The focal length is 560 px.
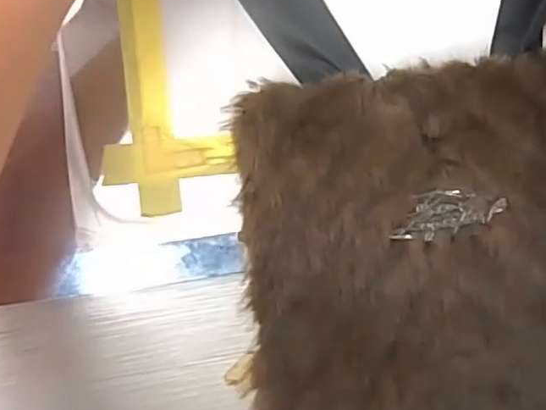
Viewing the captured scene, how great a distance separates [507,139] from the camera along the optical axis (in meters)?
0.317

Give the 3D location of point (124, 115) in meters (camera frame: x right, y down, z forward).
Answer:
(-0.082, -0.055, 0.365)

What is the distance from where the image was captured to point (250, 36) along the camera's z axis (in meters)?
0.361

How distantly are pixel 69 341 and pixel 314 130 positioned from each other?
0.200 m

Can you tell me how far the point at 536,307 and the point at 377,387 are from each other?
4.29 inches

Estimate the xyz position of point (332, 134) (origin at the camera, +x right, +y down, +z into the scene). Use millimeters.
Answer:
(37, -41, 327)

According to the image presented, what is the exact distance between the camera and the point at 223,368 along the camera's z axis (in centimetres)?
39.5

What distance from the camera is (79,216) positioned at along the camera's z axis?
371 mm

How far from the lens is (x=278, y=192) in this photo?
1.114ft

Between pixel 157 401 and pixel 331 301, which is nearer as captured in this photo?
pixel 331 301

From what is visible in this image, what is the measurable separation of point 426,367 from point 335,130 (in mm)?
149

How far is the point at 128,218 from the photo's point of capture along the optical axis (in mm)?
366

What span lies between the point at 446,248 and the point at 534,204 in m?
0.062

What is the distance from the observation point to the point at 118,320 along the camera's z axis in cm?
39.5

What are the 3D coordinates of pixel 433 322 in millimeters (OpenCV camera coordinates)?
(99, 70, 335)

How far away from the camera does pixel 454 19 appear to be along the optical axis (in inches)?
13.40

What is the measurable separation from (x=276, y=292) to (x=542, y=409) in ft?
0.589

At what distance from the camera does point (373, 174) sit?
1.083 ft

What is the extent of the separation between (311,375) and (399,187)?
11.6 cm

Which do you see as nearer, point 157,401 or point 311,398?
point 311,398
